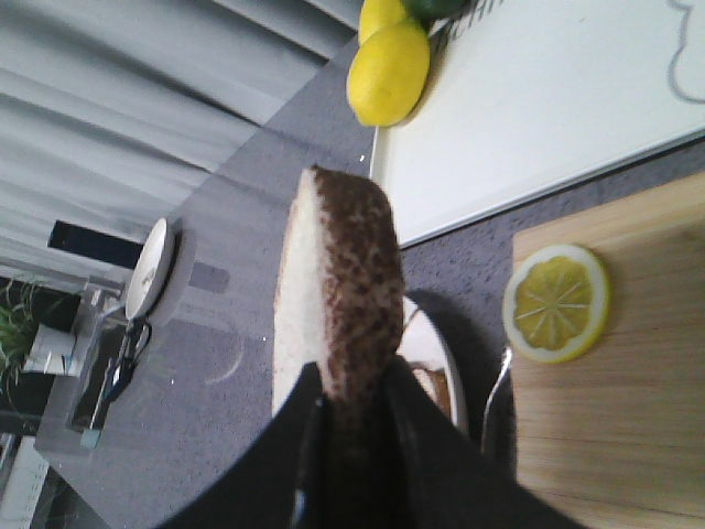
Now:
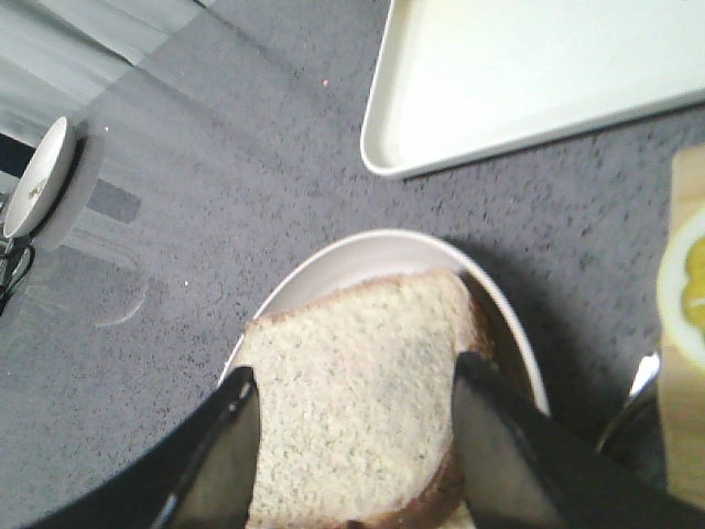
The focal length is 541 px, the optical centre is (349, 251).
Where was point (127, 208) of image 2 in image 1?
[219, 282]
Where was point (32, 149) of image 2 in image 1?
[140, 245]
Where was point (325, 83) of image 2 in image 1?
hidden
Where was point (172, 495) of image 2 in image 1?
on the gripper
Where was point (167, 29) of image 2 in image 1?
[234, 145]
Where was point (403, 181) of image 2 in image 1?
hidden
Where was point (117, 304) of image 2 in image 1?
[218, 361]
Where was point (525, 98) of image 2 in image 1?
[456, 195]
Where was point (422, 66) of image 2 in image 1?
[401, 173]
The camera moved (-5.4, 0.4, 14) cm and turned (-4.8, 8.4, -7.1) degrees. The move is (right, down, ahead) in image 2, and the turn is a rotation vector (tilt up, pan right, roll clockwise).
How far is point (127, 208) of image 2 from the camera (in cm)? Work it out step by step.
Match in image 1: (219, 282)
Lens distortion: small
Without the rotation = (219, 282) rotated by (4.8, -8.4, 7.1) degrees = (131, 215)
Disparity in y = 215 − 208 = 7 px, too small to triangulate
Estimated depth ≈ 58.5 cm
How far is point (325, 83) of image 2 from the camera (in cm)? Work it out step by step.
Match in image 1: hidden, so can't triangulate
Estimated depth ≈ 38.7 cm
